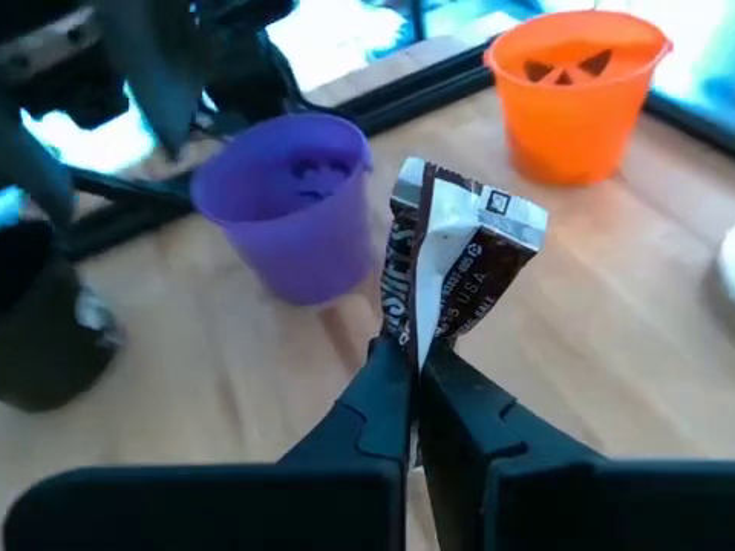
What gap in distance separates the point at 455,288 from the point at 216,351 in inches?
14.96

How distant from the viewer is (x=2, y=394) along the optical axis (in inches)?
15.74

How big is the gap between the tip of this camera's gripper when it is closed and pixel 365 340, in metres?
0.311

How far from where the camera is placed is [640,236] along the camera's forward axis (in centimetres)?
42.7

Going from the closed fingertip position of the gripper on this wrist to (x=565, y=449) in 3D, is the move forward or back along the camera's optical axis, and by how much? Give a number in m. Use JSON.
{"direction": "back", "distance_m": 0.048}

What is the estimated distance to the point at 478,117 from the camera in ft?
1.963

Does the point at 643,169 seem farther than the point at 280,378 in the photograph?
Yes

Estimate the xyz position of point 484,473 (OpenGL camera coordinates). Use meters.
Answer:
(0.014, -0.024, -0.061)

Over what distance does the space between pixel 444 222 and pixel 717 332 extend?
14.17 inches

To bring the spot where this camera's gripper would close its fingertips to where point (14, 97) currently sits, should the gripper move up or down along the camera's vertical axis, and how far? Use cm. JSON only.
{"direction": "up", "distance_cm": 8.1}

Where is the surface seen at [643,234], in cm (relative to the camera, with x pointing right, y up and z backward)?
(24.0, 3.5, -42.7)

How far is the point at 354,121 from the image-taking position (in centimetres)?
62.5

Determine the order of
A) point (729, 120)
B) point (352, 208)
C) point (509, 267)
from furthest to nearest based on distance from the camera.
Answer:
1. point (729, 120)
2. point (352, 208)
3. point (509, 267)

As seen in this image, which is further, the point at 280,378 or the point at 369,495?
the point at 280,378

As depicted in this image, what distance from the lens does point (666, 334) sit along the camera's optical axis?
0.363m

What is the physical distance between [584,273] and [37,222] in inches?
18.66

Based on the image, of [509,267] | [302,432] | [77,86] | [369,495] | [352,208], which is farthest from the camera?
[352,208]

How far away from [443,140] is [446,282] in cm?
51.5

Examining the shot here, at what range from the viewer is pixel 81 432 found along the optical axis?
415mm

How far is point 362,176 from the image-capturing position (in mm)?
395

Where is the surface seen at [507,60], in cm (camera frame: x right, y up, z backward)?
(13.9, 21.4, -49.1)

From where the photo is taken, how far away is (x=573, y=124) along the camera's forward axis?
1.407 ft

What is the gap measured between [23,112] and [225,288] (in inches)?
12.57

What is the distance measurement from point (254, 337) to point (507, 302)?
0.221 metres

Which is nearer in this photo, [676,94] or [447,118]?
[676,94]

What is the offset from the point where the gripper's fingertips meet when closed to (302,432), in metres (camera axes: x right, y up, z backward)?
(-0.060, -0.099, -0.265)

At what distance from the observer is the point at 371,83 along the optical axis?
0.705 m
